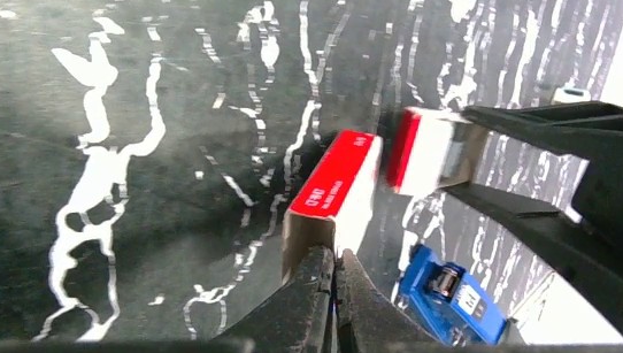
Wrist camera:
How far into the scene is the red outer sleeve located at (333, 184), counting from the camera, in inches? Looks like 5.9 in.
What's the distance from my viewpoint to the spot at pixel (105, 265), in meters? About 0.131 m from the camera.
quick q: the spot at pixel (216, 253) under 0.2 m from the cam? Yes.
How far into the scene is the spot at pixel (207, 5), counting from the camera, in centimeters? Depth: 13.3 cm.
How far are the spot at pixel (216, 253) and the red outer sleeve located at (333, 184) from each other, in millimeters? The distance is about 45 mm.
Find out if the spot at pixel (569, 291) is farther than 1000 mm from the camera No.
